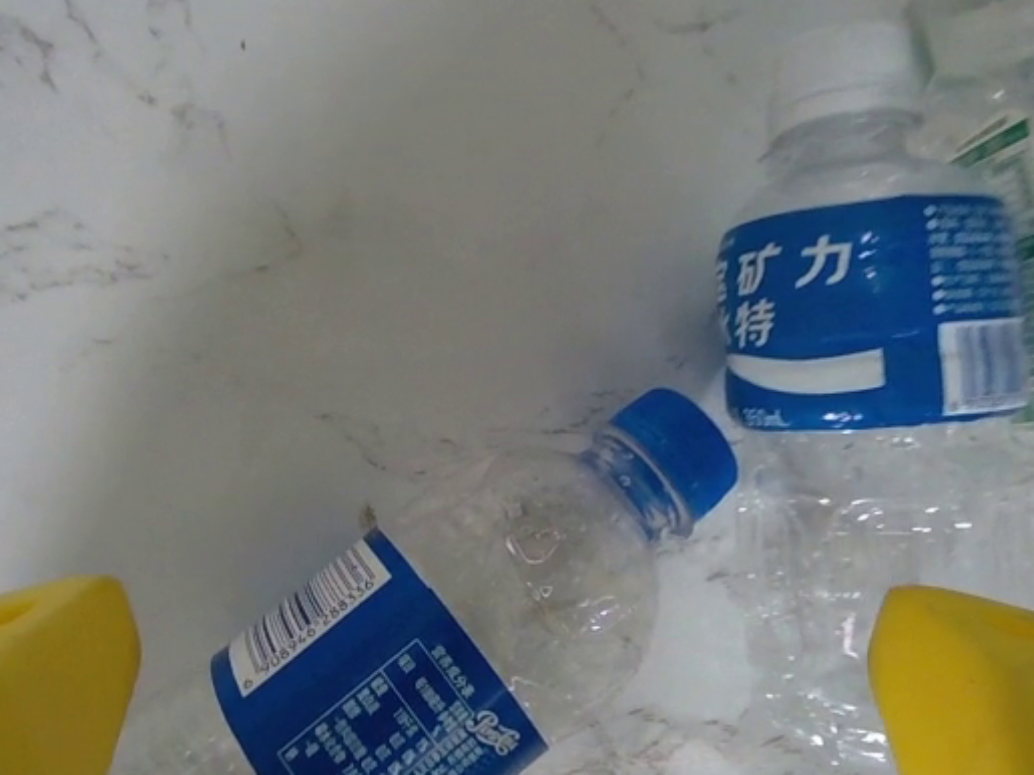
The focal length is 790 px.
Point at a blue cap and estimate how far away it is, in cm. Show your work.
Position in the image: (669, 430)
Endpoints: (639, 397), (724, 497)
Size in pixels = √((724 − 639)² + (497 − 397)²) = 131 px
Physical size ≈ 2.9 cm
Depth = focal length × physical size / size in pixels = 790 × 2.9 / 131 = 17.5 cm
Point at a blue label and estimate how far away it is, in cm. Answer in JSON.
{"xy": [370, 717], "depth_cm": 13.5}
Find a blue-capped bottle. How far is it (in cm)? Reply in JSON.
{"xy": [472, 631], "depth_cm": 14.1}
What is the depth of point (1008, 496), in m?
0.228
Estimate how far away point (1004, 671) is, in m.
0.071
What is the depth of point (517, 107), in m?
0.200
